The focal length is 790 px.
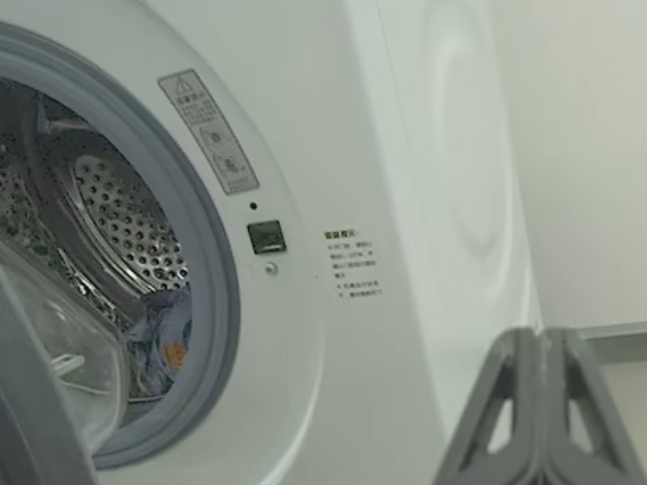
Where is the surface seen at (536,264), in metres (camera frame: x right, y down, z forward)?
(0.309, 0.029, 1.119)

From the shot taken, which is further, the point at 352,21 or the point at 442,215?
the point at 442,215

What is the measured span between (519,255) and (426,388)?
1.276 ft

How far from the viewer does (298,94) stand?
0.477 metres

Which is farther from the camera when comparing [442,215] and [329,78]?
[442,215]

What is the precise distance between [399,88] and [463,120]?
0.182 meters

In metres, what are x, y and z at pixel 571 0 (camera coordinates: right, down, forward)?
(0.318, -0.315, 1.004)

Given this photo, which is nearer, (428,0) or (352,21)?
(352,21)

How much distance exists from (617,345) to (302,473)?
2.796 ft

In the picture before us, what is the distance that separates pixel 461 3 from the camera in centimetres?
71.8

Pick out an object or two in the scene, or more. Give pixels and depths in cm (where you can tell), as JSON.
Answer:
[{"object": "steel drum", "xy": [97, 202]}, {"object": "washing machine", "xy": [383, 107], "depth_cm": 48.5}, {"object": "light blue garment", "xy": [169, 322]}]

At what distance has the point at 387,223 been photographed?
482 mm

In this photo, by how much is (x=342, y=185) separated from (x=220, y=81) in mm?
92

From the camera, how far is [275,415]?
569 millimetres

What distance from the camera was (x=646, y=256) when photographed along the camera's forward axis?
1067 mm

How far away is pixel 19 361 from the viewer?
33.9 cm

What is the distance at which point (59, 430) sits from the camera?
34.7 centimetres

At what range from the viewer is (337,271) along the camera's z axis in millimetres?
500
